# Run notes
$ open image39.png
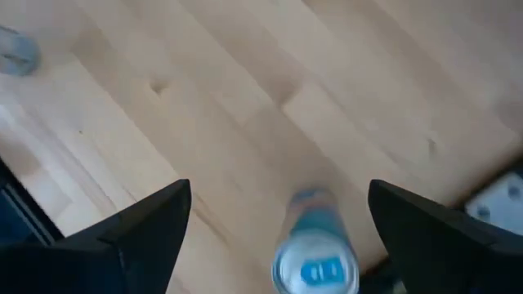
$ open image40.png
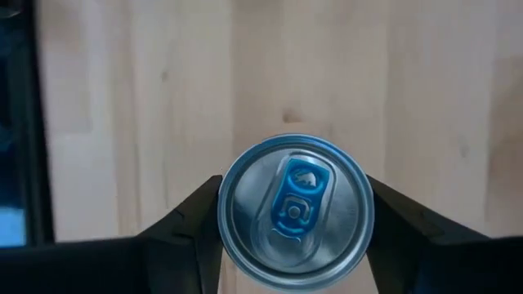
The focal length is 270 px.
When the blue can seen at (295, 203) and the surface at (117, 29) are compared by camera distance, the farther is the surface at (117, 29).
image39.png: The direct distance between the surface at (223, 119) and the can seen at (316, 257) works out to 0.193 m.
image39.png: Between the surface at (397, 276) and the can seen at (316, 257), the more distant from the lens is the surface at (397, 276).
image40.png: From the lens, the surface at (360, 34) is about 0.240 m away.
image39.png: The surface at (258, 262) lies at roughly 0.309 m from the camera.
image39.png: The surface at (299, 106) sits 0.285 m from the camera.
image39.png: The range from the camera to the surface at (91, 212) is 0.351 m.
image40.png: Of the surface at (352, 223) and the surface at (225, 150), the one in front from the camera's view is the surface at (352, 223).
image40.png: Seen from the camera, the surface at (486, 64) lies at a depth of 0.236 m.
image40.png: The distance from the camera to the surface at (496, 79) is 0.236 m.
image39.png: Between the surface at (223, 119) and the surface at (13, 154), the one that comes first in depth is the surface at (223, 119).
